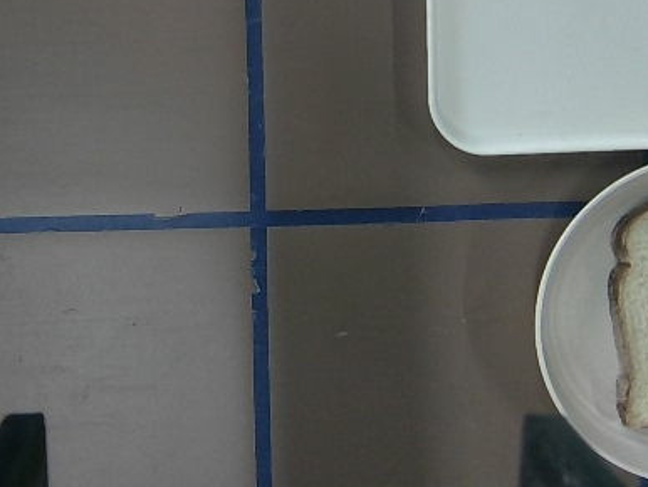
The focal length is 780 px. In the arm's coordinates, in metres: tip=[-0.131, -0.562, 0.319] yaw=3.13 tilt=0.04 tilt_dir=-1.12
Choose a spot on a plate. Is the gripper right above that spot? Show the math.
Plate: pixel (573, 326)
Where the gripper would land: (248, 211)
Offset right in the picture ≈ 0.200 m
Offset up in the picture ≈ -0.074 m
Picture right, in the arm's axes = (cos(yaw), sin(yaw)) = (cos(3.13), sin(3.13)) = (-1.000, 0.012)
Picture up, in the arm's axes = (-sin(yaw), cos(yaw)) = (-0.012, -1.000)
Move = offset right × picture right + offset up × picture up = 0.200 × (-1.000, 0.012) + (-0.074) × (-0.012, -1.000) = (-0.199, 0.076) m
New position = tip + move = (-0.131, -0.562) + (-0.199, 0.076) = (-0.330, -0.486) m
Distance to move = √((-0.199)² + 0.076²) = 0.213 m
Lined up (within 0.02 m)? 0.213 ≥ 0.02, so no
